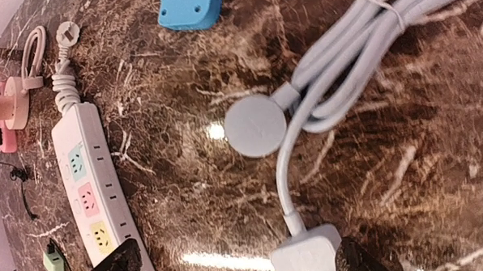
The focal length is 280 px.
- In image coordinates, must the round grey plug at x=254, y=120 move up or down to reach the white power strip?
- down
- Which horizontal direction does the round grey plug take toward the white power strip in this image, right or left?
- left
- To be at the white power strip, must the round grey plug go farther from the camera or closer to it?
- farther
